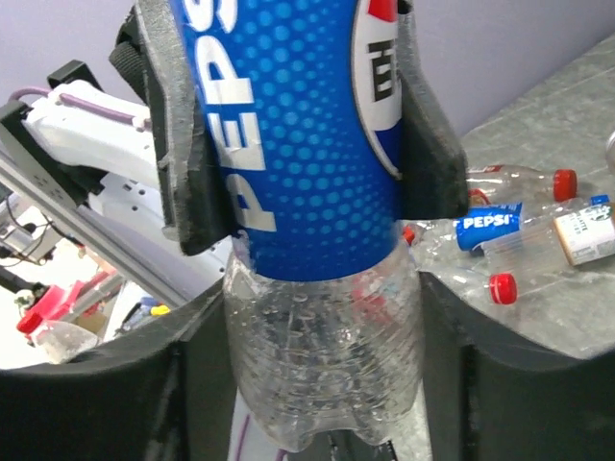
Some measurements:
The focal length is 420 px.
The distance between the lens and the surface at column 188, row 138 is 0.081m.
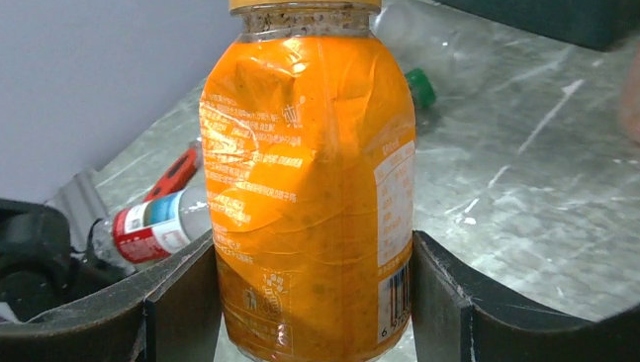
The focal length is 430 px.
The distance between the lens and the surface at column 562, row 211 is 0.320m.
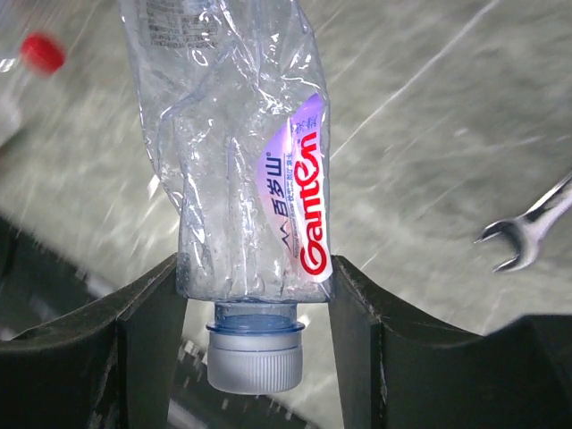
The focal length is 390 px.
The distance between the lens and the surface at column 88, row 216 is 0.374m.
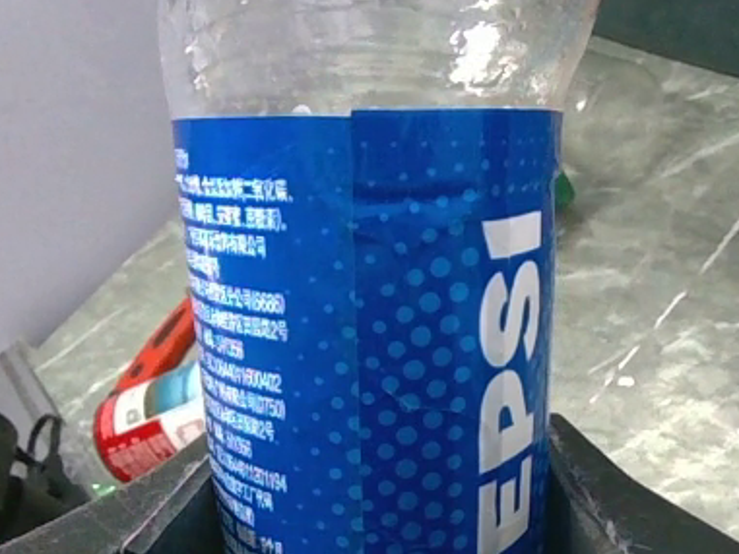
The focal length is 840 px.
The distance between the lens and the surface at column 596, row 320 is 0.466m.
